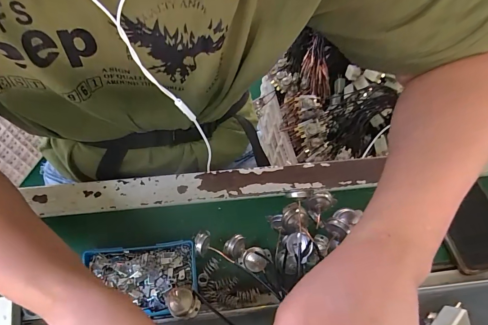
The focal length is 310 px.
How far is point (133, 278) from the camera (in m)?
0.312
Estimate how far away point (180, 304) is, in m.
0.278
